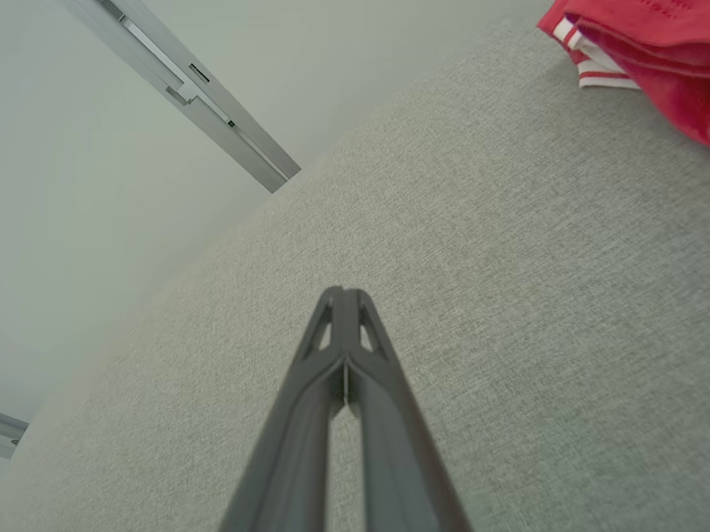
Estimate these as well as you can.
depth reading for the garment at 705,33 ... 5.2 in
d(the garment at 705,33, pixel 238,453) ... 10.8 in
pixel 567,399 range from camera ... 5.7 in
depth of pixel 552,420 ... 5.7 in
